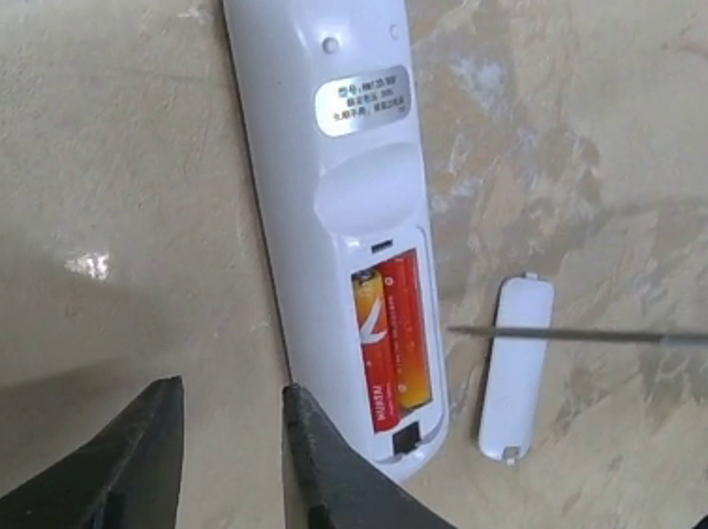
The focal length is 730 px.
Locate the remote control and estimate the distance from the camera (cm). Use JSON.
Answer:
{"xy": [338, 143], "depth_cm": 16.7}

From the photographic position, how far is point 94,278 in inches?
6.08

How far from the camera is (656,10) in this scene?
268 millimetres

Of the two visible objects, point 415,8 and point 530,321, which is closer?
point 415,8

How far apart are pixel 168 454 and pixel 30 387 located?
0.04 meters

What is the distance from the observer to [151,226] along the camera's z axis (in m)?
0.16

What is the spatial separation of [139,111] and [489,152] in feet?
0.37

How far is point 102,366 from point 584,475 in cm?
21.5

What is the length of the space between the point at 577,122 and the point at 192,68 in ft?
0.47

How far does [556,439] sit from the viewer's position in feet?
0.93

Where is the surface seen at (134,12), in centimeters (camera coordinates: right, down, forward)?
(-4.6, -5.3, 14.9)

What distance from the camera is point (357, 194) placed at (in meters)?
0.17

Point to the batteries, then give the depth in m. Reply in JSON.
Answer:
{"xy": [391, 340], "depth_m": 0.187}

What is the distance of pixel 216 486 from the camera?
186 mm

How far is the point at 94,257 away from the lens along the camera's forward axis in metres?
0.15

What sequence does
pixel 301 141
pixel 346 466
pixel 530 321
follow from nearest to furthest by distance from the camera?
pixel 346 466
pixel 301 141
pixel 530 321

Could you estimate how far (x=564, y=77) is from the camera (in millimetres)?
244

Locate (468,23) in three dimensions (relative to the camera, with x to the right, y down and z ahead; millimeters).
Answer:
(32, -68, 212)

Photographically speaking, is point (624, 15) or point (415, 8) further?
point (624, 15)

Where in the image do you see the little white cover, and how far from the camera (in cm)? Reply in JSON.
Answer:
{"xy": [517, 392], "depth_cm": 25.1}
